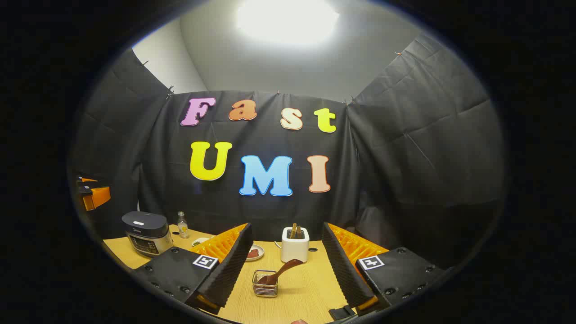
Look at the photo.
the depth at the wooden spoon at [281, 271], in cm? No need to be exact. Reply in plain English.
Along the camera's viewing axis, the wooden spoon at [281, 271] is 29 cm out.
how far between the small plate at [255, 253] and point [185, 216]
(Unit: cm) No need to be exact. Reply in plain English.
Measured point to point, the small plate at [255, 253] and point [185, 216] are 63 cm apart.
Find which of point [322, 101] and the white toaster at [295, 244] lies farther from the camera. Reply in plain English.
For point [322, 101] versus the white toaster at [295, 244], the deeper object is point [322, 101].
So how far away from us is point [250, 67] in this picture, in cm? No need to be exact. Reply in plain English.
The depth at point [250, 67] is 208 cm.
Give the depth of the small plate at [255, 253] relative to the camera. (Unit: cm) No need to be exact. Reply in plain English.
The image puts the small plate at [255, 253] at a depth of 60 cm.
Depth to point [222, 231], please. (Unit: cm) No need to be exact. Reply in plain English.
Looking through the camera, point [222, 231] is about 83 cm away.
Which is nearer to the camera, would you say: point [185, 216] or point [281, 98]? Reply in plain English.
Between point [185, 216] and point [281, 98], the one closer to the camera is point [185, 216].
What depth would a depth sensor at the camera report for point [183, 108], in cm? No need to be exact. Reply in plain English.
From the lens, point [183, 108] is about 89 cm away.
